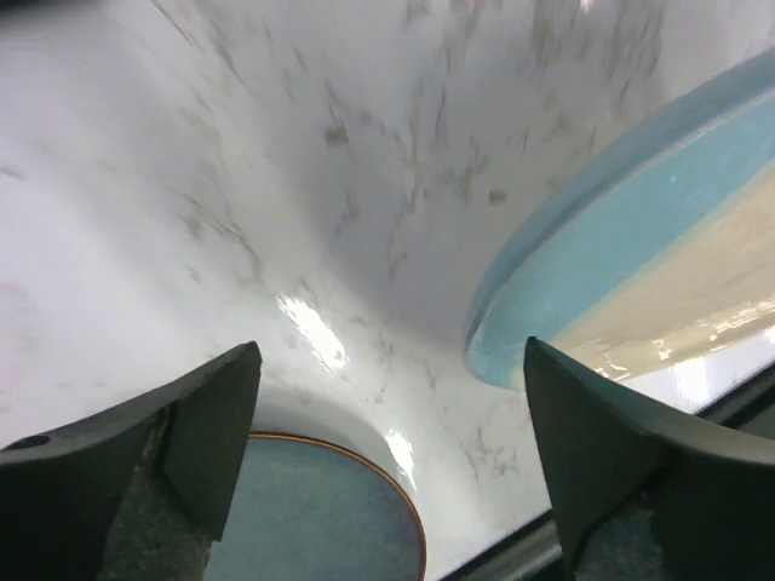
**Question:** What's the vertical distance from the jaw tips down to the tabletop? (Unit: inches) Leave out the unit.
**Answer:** 3.5

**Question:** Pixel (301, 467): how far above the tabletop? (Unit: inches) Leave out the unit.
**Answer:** 0.7

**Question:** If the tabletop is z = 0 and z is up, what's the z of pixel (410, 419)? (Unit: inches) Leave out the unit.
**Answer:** 0.0

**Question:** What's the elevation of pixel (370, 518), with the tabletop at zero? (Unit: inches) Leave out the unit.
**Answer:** 0.7

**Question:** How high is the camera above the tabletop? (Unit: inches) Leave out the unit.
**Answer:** 8.6

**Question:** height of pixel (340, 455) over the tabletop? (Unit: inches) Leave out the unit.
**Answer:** 1.0

